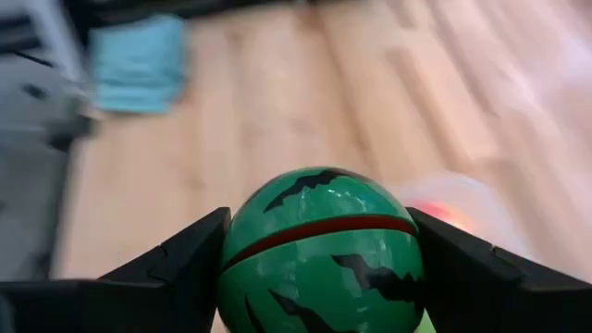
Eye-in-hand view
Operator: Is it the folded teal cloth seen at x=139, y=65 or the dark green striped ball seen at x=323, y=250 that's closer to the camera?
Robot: dark green striped ball
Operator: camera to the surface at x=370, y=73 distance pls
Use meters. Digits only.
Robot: 0.371
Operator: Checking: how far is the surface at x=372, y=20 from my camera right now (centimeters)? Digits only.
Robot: 41.4
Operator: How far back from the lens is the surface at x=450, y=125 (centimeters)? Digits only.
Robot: 33.0
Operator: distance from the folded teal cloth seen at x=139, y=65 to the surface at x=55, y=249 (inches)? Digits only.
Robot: 9.1
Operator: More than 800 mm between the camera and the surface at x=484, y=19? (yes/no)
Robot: No
